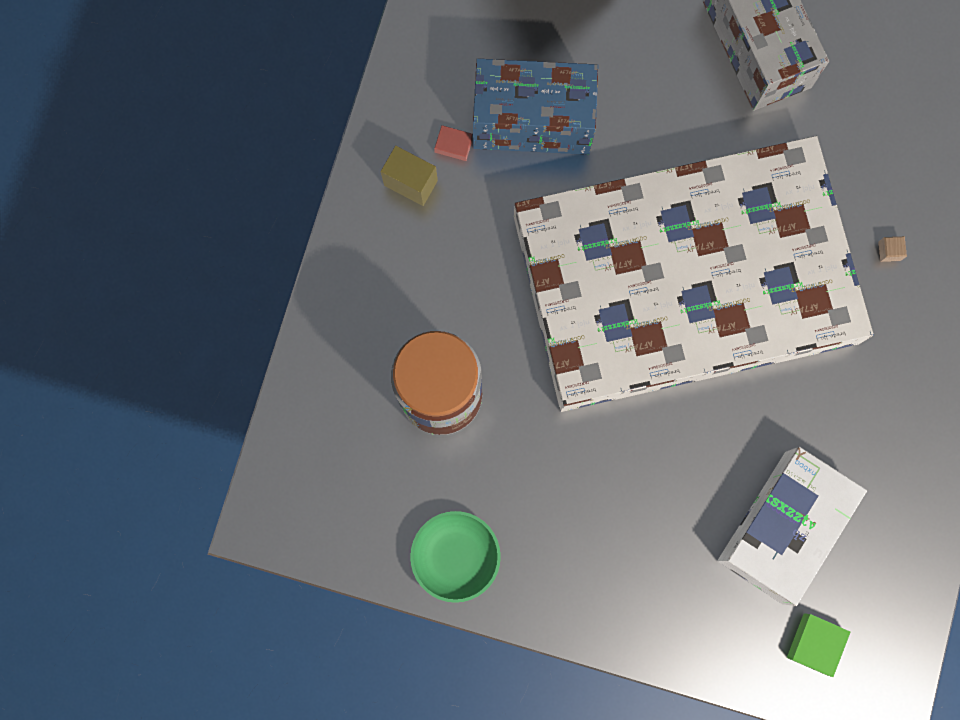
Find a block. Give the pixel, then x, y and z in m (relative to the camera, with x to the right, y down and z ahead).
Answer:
(453, 143), at (-0.028, -0.226, 1.317)

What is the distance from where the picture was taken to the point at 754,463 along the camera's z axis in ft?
4.18

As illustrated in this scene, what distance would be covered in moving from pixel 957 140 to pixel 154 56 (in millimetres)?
1258

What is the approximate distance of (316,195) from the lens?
1977 millimetres

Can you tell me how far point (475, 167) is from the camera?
4.354 feet

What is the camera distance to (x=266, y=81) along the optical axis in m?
2.01

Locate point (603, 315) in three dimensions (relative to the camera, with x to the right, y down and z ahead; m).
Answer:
(0.122, -0.044, 1.246)

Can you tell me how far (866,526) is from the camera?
4.146 ft

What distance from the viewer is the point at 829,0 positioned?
4.447ft

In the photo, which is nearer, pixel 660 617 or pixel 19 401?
pixel 660 617

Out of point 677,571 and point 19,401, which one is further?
point 19,401

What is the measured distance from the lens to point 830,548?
120.1 centimetres

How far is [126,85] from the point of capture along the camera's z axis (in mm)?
2009

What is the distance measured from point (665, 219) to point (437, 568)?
0.42m

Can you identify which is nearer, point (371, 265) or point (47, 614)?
point (371, 265)

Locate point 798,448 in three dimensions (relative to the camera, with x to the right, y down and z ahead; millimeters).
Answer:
(307, 85, 1218)

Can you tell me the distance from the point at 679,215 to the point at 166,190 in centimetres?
100.4

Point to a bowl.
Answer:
(455, 556)

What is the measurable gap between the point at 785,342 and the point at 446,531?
0.38m
